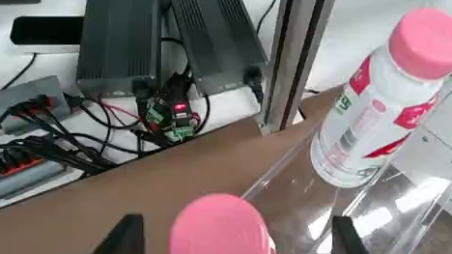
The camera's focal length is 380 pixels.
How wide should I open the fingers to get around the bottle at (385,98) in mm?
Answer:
51 mm
